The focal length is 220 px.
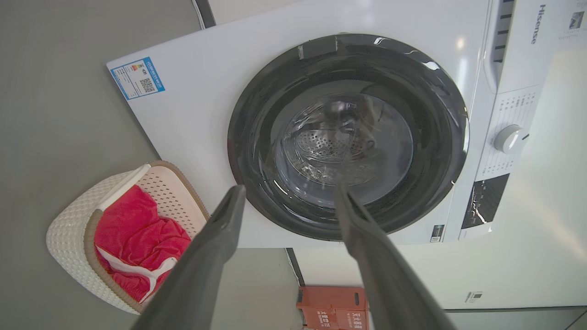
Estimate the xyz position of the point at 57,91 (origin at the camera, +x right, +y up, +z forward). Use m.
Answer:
(-0.459, 0.163, 0.417)

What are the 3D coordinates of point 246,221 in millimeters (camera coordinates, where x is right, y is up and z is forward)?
(-144, -148, 714)

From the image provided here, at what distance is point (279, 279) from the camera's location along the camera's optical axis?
1.535 metres

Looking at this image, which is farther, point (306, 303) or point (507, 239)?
point (306, 303)

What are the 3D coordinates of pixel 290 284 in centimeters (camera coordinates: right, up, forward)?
(-1.6, -87.2, 178.6)

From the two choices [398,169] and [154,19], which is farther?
[154,19]

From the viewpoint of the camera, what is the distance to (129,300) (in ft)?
1.254

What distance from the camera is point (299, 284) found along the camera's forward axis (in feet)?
6.779

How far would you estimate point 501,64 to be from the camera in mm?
402

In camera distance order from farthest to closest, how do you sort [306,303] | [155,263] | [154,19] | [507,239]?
[306,303], [507,239], [154,19], [155,263]

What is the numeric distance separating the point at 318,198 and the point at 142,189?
1.479 ft

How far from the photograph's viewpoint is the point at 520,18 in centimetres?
36.1

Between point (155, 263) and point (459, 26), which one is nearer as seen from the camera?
point (459, 26)

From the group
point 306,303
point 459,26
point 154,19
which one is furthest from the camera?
point 306,303

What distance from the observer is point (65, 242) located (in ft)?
1.104

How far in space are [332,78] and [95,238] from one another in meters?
0.558

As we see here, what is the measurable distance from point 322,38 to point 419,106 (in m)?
0.224

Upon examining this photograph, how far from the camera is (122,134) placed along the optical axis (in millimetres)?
549

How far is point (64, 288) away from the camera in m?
0.388

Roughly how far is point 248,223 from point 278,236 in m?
0.106

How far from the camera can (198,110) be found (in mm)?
528

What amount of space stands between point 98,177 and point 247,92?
0.373 m

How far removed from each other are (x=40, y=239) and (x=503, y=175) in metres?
0.953
